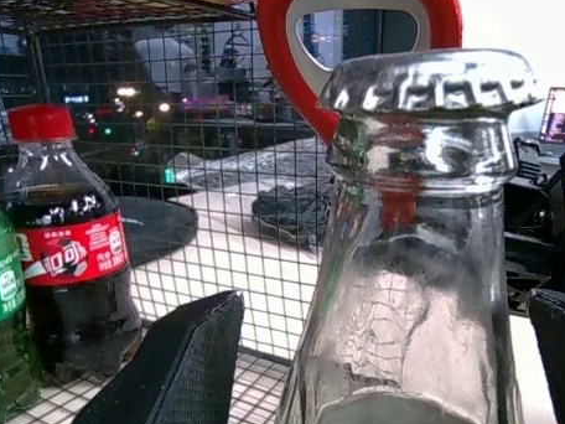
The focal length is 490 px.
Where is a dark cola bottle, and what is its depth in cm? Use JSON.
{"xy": [72, 284], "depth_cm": 26.5}
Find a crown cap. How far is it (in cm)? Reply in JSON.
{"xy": [429, 83], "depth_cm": 7.1}
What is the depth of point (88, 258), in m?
0.27
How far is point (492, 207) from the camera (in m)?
0.08
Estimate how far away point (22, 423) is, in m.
0.26
